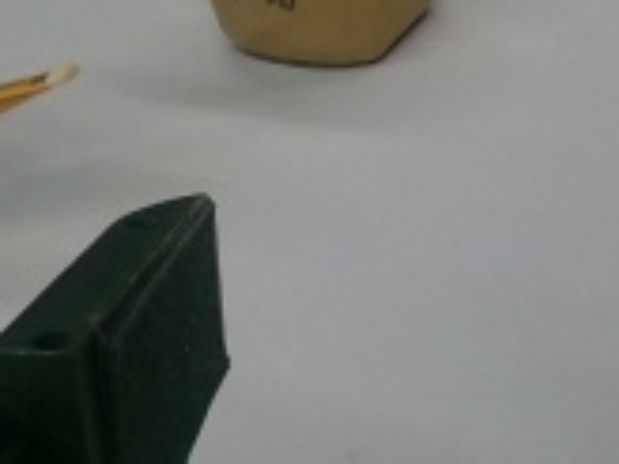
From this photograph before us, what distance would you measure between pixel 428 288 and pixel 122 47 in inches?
7.88

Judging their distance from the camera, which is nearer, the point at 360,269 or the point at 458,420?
the point at 458,420

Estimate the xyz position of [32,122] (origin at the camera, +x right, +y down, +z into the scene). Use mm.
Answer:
(-99, -40, 313)

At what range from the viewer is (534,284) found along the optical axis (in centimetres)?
19.1

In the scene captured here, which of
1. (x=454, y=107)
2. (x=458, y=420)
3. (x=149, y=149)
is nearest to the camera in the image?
(x=458, y=420)

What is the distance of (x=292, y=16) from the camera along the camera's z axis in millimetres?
279

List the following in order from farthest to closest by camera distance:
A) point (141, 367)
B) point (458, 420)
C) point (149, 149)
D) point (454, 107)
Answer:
point (149, 149), point (454, 107), point (458, 420), point (141, 367)

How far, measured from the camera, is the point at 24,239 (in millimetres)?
257

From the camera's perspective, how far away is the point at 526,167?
0.740 feet

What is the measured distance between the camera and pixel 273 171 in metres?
0.254

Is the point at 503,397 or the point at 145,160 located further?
the point at 145,160

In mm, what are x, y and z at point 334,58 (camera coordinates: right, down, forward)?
(9, -60, 286)

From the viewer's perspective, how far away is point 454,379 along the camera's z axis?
0.177 m

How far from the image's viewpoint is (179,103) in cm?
29.9

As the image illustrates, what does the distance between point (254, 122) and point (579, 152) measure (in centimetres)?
10.9

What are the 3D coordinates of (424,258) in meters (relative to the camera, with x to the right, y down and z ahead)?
(0.030, 0.007, 0.208)

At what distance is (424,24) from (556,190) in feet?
0.372

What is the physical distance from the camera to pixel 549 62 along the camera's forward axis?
0.869 ft

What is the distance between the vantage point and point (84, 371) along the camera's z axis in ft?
0.235

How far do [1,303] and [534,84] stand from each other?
17.0 cm

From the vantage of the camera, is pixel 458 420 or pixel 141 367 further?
pixel 458 420

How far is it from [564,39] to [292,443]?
0.571 ft

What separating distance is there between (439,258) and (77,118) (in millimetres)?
160
